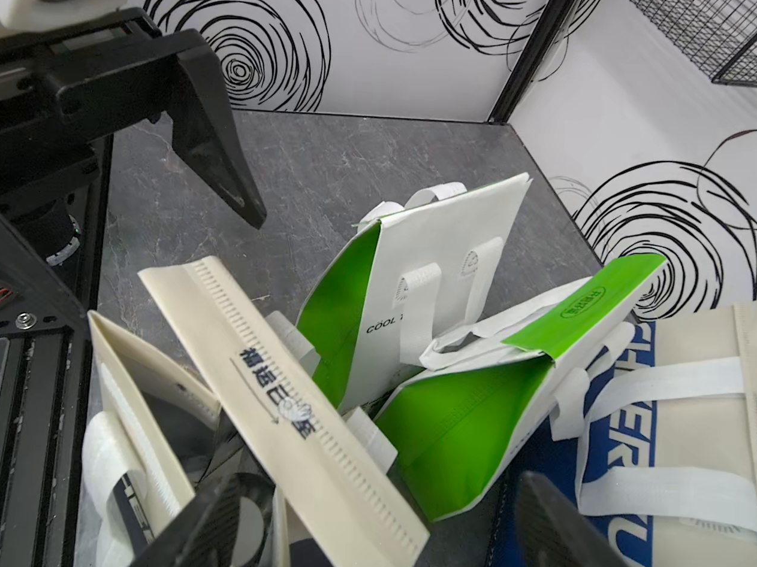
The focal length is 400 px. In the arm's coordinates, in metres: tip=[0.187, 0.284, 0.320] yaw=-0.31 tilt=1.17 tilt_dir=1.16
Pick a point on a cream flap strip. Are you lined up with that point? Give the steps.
Cream flap strip: pixel (356, 515)
Going straight down, the gripper lands at: (356, 521)
Gap right in the picture ≈ 0.001 m
Gap up in the picture ≈ 0.001 m
Picture right, in the arm's axes = (cos(yaw), sin(yaw)) = (cos(-0.31), sin(-0.31)) = (0.952, -0.305)
Picture up, in the arm's axes = (-sin(yaw), cos(yaw)) = (0.305, 0.952)
Move = gap right · picture right + gap up · picture up = 0.001 · (0.952, -0.305) + 0.001 · (0.305, 0.952) = (0.001, 0.001) m
Goal = tip + move = (0.187, 0.284) + (0.001, 0.001) = (0.188, 0.285) m
Distance to move = √(0.001² + 0.001²) = 0.001 m
Lined up (within 0.02 m)? 0.001 < 0.02, so yes
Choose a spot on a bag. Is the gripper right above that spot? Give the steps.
Bag: pixel (404, 286)
Going straight down, the gripper lands at: (356, 521)
Gap right in the picture ≈ 0.036 m
Gap up in the picture ≈ 0.129 m
Picture right, in the arm's axes = (cos(yaw), sin(yaw)) = (cos(-0.31), sin(-0.31)) = (0.952, -0.305)
Picture up, in the arm's axes = (-sin(yaw), cos(yaw)) = (0.305, 0.952)
Move = gap right · picture right + gap up · picture up = 0.036 · (0.952, -0.305) + 0.129 · (0.305, 0.952) = (0.074, 0.112) m
Goal = tip + move = (0.187, 0.284) + (0.074, 0.112) = (0.261, 0.396) m
Distance to move = √(0.074² + 0.112²) = 0.134 m
Lined up (within 0.02 m)? 0.134 ≥ 0.02, so no
